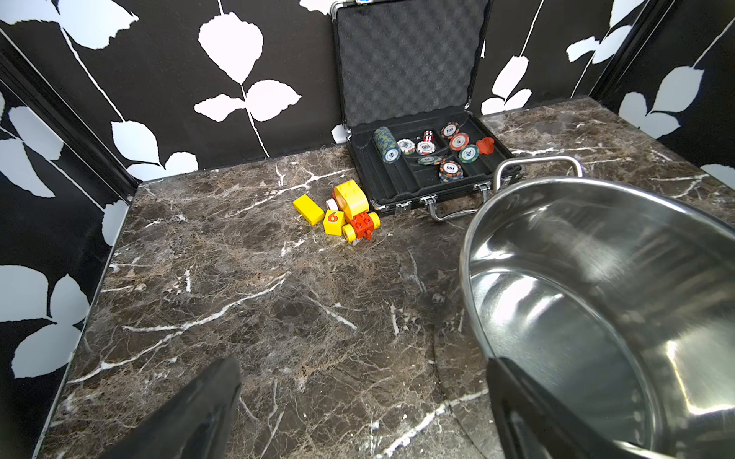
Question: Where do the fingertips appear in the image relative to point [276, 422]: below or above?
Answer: Above.

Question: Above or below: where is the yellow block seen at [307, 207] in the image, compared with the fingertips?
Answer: Above.

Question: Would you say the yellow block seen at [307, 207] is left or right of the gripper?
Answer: Left.

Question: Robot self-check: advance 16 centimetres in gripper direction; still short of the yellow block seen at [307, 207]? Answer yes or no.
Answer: Yes.

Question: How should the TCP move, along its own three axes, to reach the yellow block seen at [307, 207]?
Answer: 9.6 centimetres left; 9.9 centimetres down; 36.2 centimetres forward.

